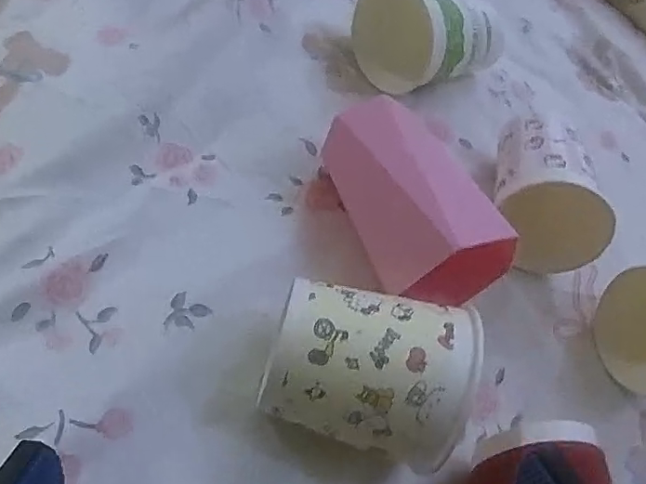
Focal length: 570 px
Turn the image upside down: which of the green-banded cup @ (424, 34) or the patterned cup @ (548, 197) would now appear lower? -> the green-banded cup
To reach the patterned cup @ (548, 197) starting at the cartoon-print cup @ (367, 372), which would be the wrong way to move in the image, left or right? -> left
After a horizontal flip of the picture, which one should I tell a viewer is the rightmost, the green-banded cup @ (424, 34) or the patterned cup @ (548, 197)? -> the green-banded cup
